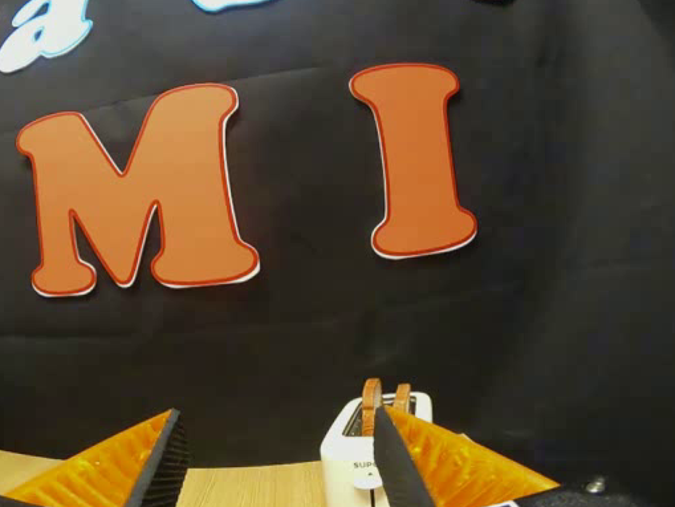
The point at 536,332 or the point at 161,126, which one's closer? Tell me briefly. Answer: The nearer one is the point at 161,126.
What distance separates the point at 574,205 from the camera in m? Tell me briefly. Answer: The camera is 0.586m from the point at 574,205.
Is the point at 572,84 less than 1m away from where the picture was taken? Answer yes or no. Answer: yes
Distance between the point at 121,381 and the point at 275,366 please
(Unit: m) Tell me briefly. Answer: ~0.241m
what depth is the point at 275,366 at
(Unit: m) Tell me briefly. Answer: 0.580m, roughly.
What depth would a depth sensor at the camera report for the point at 486,279 in m? Tell me briefly. Answer: It's roughly 0.602m from the lens.
Compute the depth of the point at 121,381 in camera coordinates. (Unit: m) Tell me briefly. Answer: I'd estimate 0.561m.
